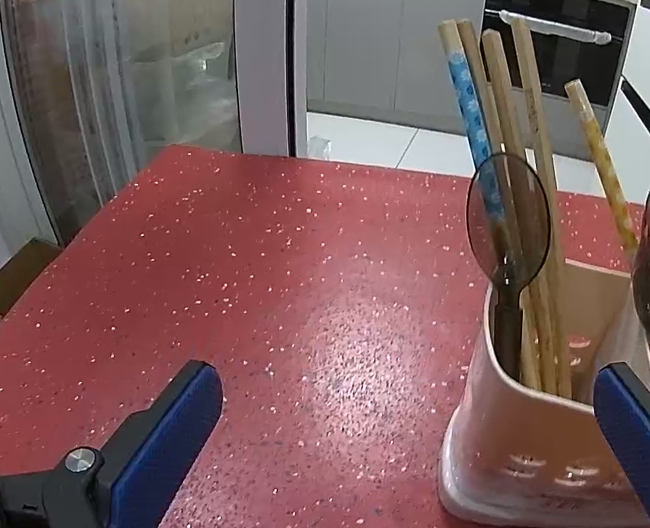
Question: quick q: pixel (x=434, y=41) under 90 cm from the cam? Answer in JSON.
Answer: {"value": false}

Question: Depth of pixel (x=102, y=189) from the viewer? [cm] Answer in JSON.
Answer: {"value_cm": 75.4}

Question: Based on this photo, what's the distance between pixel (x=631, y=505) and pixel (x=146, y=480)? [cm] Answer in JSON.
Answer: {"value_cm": 21.5}

